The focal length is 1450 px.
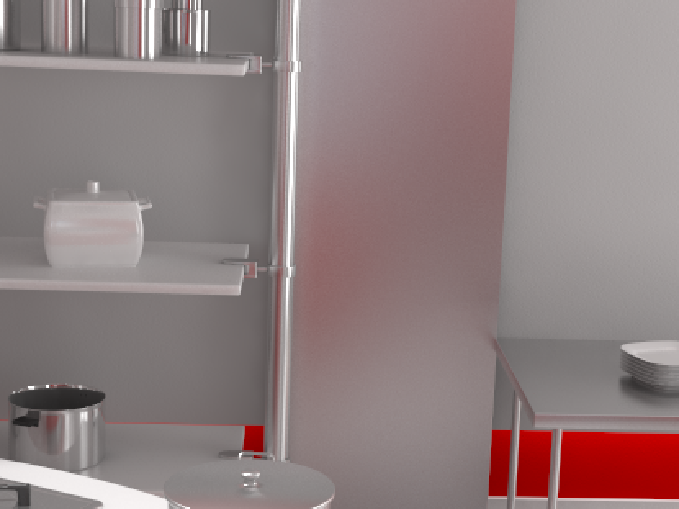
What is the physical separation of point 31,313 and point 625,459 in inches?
72.3

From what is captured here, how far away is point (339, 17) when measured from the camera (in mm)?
3798

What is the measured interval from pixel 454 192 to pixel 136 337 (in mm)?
958

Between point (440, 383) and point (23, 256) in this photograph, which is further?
point (440, 383)

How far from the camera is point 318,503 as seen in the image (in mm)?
1562

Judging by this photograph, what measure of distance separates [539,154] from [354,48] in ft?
1.93

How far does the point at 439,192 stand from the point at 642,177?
0.57m

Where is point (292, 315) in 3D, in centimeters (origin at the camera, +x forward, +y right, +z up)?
(369, -12, -15)

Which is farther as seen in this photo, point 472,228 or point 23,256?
point 472,228

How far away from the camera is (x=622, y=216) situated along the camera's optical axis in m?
3.98

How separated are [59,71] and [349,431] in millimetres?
1241

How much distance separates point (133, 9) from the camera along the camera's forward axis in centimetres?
335

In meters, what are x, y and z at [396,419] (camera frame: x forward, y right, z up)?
(4.01, 0.16, -0.46)

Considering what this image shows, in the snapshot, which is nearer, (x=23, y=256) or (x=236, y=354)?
(x=23, y=256)

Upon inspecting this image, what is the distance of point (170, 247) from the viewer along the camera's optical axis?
12.6ft

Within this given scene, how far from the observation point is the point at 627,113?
3931 mm

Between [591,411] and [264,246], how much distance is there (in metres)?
1.10

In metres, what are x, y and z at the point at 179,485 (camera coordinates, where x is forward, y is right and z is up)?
(1.60, -0.18, -0.25)

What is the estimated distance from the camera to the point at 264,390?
13.3 ft

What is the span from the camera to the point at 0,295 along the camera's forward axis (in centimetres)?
399

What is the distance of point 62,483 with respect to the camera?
2187mm
